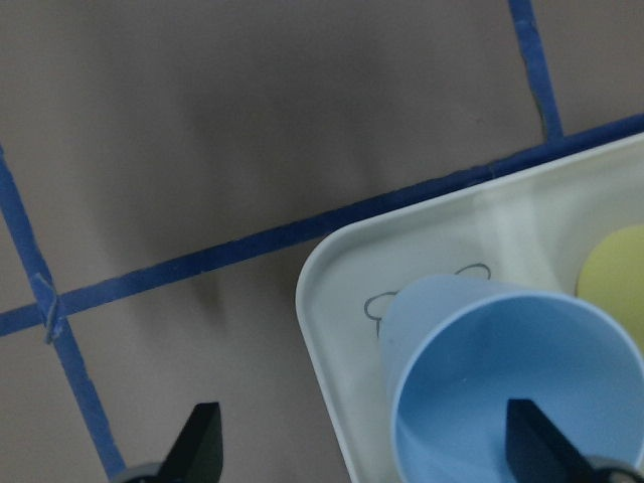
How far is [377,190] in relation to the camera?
207mm

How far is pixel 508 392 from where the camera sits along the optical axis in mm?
187

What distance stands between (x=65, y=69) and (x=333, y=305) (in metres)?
0.151

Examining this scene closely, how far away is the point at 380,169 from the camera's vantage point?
20.6cm

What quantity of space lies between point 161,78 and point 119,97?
0.019 metres

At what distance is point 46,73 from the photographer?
0.194m

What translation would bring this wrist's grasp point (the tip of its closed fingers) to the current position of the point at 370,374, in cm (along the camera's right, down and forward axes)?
(0.9, 0.3, 5.3)

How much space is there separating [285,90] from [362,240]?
0.073 metres

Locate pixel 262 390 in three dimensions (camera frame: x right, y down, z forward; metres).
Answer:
(-0.029, 0.068, 0.214)

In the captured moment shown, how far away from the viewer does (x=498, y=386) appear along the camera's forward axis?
0.194 meters

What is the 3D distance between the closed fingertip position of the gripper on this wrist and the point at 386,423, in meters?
0.064

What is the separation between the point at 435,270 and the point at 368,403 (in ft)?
0.224

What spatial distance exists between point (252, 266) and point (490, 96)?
129 mm

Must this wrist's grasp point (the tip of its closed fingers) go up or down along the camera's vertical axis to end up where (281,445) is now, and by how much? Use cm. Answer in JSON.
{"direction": "down", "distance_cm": 3.6}

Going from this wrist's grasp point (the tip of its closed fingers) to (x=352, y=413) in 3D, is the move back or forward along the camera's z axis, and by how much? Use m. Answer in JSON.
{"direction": "forward", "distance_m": 0.055}

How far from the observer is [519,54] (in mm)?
204

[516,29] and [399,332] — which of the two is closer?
[399,332]

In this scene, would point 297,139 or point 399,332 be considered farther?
point 297,139

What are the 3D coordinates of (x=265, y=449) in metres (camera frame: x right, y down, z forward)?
(-0.028, 0.096, 0.217)

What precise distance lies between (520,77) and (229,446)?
21.2 centimetres

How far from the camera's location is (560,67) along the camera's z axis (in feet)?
0.674

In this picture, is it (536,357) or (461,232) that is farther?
(461,232)

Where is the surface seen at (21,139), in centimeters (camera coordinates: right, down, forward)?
(-12.8, -4.4, 19.6)

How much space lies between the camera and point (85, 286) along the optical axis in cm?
20.4

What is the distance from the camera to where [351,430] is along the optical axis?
0.216 m
